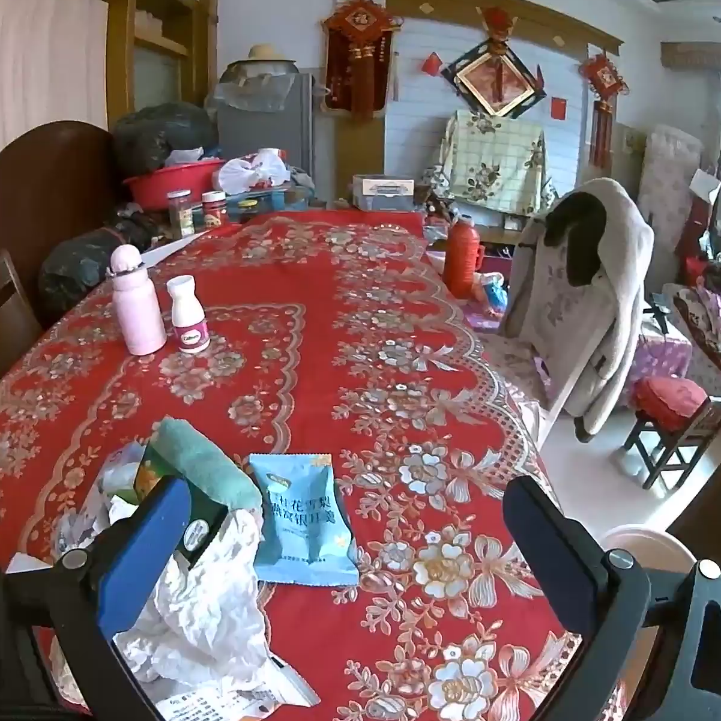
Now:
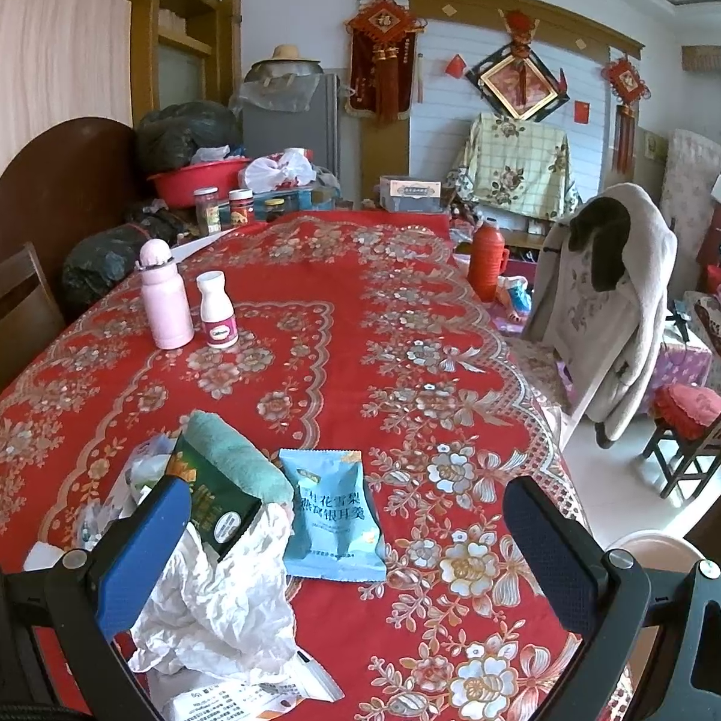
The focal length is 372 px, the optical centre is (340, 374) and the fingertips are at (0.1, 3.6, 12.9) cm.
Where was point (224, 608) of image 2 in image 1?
[196, 616]
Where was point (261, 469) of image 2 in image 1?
[228, 476]
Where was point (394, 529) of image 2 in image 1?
[366, 532]
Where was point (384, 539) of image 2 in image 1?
[356, 542]
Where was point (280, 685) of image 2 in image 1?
[256, 691]
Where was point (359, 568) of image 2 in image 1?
[331, 572]
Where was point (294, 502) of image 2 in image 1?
[264, 507]
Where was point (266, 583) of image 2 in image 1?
[238, 590]
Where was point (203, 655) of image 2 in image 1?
[177, 663]
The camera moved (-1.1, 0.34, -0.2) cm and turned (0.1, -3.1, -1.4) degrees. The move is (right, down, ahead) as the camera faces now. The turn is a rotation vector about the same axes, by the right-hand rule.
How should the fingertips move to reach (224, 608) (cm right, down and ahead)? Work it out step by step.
In image 1: (196, 616)
Lens distortion: too large to triangulate
Depth by eye ≈ 18.8 cm
Right of the camera ≈ -7.1 cm
Down from the camera ≈ 14.4 cm
From the fingertips = (right, down, depth) - fingertips = (-7.1, 14.4, 18.8) - (0.1, 3.6, 12.9) = (-7.2, 10.8, 5.9) cm
Between the fingers? no
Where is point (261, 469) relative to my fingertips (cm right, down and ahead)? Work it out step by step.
In image 1: (228, 476)
Lens distortion: too large to triangulate
Depth by eye ≈ 25.8 cm
Right of the camera ≈ -5.7 cm
Down from the camera ≈ 6.9 cm
From the fingertips = (right, down, depth) - fingertips = (-5.7, 6.9, 25.8) - (0.1, 3.6, 12.9) = (-5.8, 3.3, 12.9) cm
Between the fingers? no
